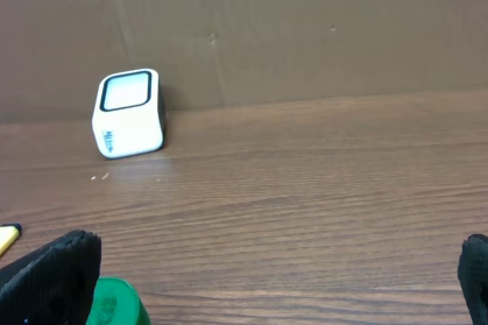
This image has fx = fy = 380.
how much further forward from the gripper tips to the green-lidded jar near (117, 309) Around 3 inches forward.
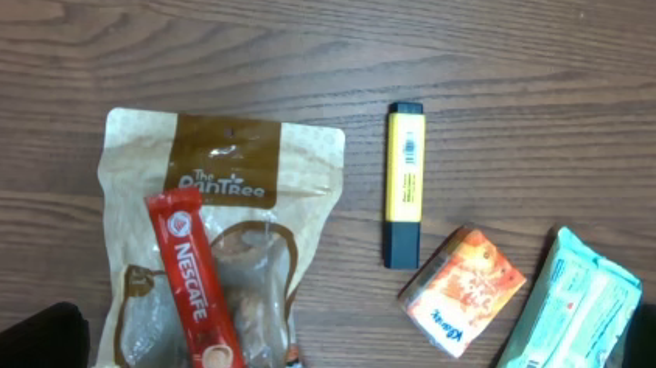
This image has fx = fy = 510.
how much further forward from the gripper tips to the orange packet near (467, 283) Around 8 inches forward.
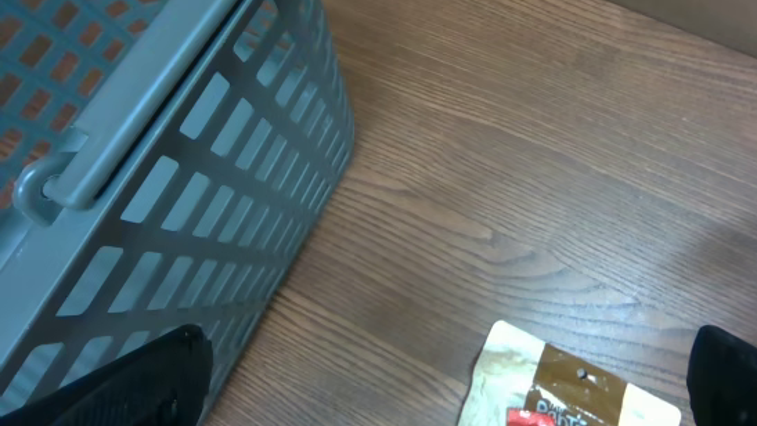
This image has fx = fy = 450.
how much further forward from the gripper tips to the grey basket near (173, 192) Around 4 inches forward.
